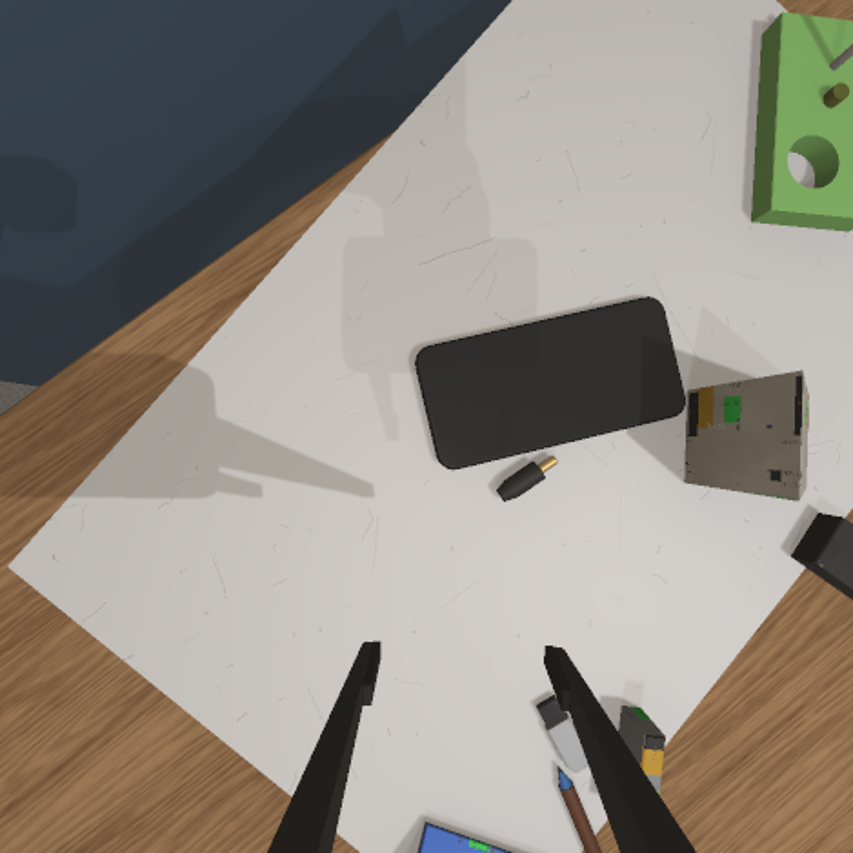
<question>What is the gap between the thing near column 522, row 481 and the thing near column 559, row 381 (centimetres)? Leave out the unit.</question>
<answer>0.5</answer>
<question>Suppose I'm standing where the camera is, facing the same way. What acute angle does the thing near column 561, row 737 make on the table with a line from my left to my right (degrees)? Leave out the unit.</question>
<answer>61</answer>
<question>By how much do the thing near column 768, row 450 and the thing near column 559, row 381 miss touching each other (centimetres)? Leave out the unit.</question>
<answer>0.4</answer>
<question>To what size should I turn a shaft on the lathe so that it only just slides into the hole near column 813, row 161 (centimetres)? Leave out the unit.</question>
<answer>3.0</answer>
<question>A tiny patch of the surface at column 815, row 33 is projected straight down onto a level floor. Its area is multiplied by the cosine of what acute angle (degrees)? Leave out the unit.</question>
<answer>0</answer>
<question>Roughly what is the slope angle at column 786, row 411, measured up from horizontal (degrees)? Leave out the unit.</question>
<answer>90</answer>
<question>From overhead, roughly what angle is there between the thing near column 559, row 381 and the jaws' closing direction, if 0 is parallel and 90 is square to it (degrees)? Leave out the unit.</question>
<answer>15</answer>
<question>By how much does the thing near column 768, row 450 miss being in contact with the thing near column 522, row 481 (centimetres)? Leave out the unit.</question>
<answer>7.5</answer>
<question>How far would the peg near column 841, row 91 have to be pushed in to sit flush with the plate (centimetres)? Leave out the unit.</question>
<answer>0.7</answer>
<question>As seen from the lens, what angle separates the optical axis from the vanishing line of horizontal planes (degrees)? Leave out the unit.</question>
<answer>87</answer>
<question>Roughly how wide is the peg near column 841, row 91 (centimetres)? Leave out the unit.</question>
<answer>0.9</answer>
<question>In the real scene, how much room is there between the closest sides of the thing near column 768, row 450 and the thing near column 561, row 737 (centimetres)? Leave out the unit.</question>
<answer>13.8</answer>
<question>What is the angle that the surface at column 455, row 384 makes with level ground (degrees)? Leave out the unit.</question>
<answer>0</answer>
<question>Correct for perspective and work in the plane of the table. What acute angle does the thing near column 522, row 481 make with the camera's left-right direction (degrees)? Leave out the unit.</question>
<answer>33</answer>
